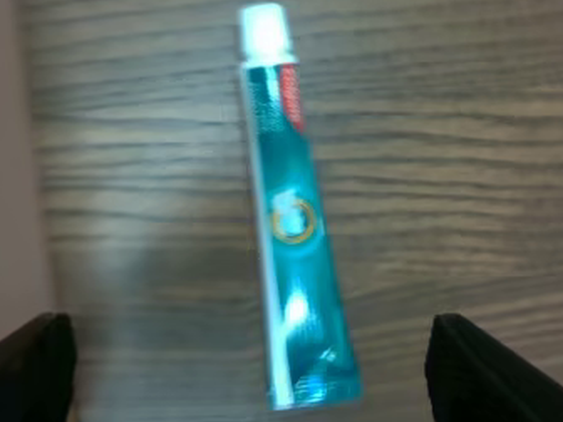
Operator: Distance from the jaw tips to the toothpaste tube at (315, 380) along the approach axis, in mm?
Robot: 71 mm
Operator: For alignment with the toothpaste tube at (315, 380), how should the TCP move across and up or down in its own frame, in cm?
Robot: right: 2.6 cm and down: 8.7 cm
